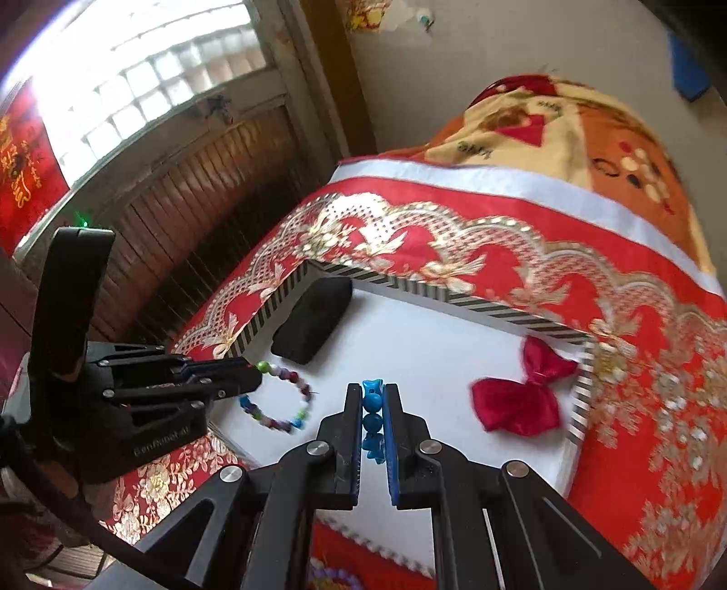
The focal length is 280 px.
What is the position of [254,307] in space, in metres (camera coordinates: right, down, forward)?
(-0.151, -0.019, 0.359)

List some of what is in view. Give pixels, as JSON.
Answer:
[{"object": "purple bead strand", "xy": [341, 583]}]

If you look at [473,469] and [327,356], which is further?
[327,356]

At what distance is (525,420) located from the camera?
0.590 ft

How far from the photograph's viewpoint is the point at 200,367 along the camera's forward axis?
16.0cm

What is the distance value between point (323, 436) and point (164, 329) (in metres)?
0.530

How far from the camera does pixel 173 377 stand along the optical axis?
15.2 cm

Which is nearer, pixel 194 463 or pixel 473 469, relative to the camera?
pixel 473 469

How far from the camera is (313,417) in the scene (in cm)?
24.7

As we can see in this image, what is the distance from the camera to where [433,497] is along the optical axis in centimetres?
6.5

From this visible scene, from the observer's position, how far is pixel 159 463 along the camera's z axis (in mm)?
244

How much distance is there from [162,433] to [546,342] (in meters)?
0.296

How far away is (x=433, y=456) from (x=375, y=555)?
168 mm

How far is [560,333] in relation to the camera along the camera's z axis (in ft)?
0.695

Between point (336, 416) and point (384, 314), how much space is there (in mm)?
207

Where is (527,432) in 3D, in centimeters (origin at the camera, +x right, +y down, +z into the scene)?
(12.2, 8.3, 17.4)

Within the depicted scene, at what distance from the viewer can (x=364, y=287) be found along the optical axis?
318mm

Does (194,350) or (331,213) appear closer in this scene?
(194,350)
